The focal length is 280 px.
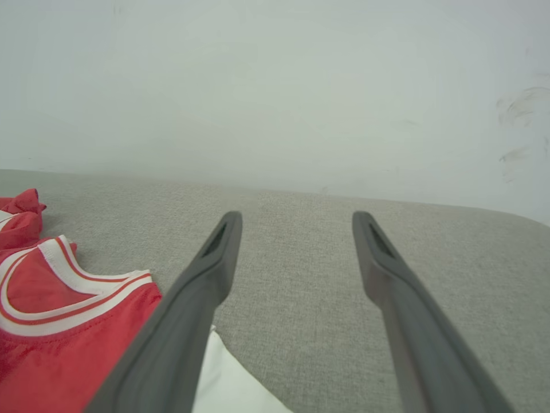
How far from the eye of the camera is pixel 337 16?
453 mm

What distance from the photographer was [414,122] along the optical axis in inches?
20.09

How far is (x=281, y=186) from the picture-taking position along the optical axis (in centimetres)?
63.9

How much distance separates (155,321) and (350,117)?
0.534 meters

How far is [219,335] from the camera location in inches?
8.42

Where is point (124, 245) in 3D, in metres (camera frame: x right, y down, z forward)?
(-0.159, 0.041, 0.303)

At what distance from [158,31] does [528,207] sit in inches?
32.46

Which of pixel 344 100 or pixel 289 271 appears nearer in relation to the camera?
pixel 289 271

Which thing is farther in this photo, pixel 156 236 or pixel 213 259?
pixel 156 236

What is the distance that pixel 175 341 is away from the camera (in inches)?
2.55

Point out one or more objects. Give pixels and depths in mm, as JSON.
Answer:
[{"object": "garment", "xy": [14, 321], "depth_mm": 206}, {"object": "pale wall", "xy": [271, 86], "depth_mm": 534}]

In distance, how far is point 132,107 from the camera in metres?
0.619

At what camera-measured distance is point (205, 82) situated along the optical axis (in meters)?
0.557

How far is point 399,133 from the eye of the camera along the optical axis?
0.526 m

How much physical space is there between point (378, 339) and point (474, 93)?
481 millimetres

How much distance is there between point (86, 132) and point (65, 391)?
66.2 centimetres

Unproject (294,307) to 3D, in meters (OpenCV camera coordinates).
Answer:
(0.016, 0.084, 0.233)
